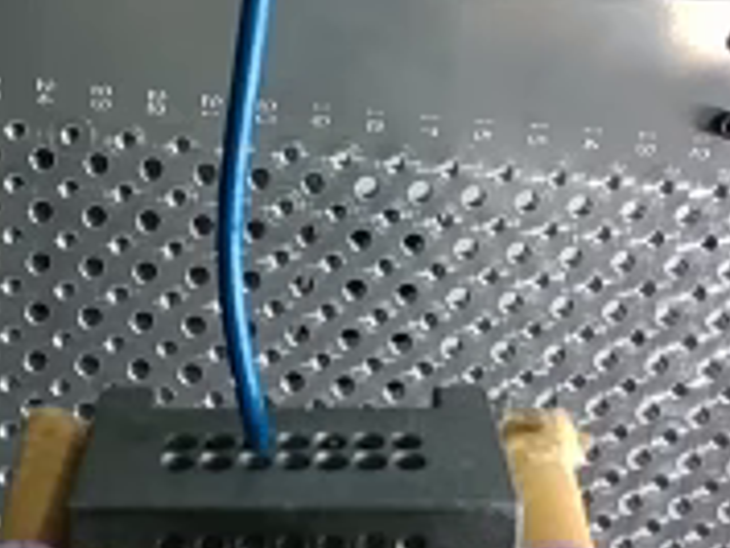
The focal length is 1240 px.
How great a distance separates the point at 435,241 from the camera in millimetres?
469

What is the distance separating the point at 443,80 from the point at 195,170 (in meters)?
0.096

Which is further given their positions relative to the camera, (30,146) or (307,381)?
(307,381)

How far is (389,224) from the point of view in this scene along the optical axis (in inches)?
18.35

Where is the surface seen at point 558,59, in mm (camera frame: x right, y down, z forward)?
(69, -77, 451)

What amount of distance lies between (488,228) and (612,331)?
0.065 m

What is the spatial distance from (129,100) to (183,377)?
11.0 centimetres

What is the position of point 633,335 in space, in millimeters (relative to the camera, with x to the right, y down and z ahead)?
(104, 24, 490)

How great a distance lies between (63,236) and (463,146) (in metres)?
0.153

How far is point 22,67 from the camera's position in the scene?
437 mm

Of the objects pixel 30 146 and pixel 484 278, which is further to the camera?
pixel 484 278

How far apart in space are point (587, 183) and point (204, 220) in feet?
0.471

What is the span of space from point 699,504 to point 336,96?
22.2 centimetres

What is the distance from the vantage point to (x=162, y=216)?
1.501 ft

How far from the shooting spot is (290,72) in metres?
0.445

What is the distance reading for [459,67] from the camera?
1.474 ft

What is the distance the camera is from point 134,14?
43.4cm

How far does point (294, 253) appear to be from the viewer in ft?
1.529

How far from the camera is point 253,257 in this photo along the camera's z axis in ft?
1.527

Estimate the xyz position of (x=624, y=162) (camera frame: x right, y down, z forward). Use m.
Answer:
(0.095, -0.041, 0.465)
